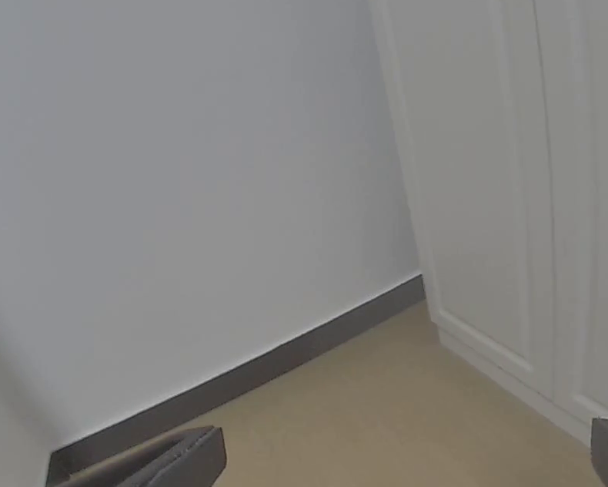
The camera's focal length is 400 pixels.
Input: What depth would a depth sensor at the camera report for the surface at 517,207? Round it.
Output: ~55 centimeters
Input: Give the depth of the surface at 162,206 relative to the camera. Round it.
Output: ~89 centimeters
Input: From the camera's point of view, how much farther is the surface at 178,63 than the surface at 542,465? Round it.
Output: ~21 centimeters
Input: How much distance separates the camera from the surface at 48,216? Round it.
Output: ~81 centimeters
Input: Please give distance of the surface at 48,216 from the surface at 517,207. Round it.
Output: ~91 centimeters
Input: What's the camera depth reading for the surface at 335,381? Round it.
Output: ~103 centimeters
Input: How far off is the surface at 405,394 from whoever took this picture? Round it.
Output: ~90 centimeters
